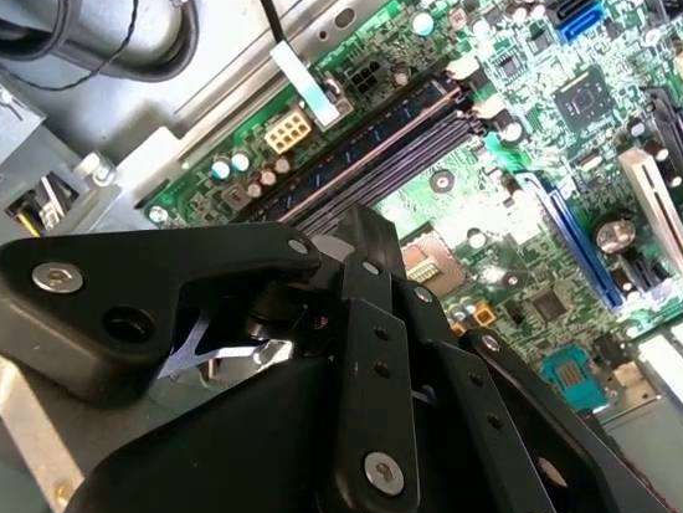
Comparing how far pixel <538, 201> and pixel <111, 435> are from the camera, the farther is pixel <538, 201>.
Comparing how far pixel <646, 107> and pixel <37, 375> are from the camera, the farther is pixel <646, 107>.
Comparing how far pixel <580, 82> and pixel <427, 297> are from the camera, the farther is pixel <580, 82>.
Pixel <640, 239> appears at a camera distance of 26.1 cm.
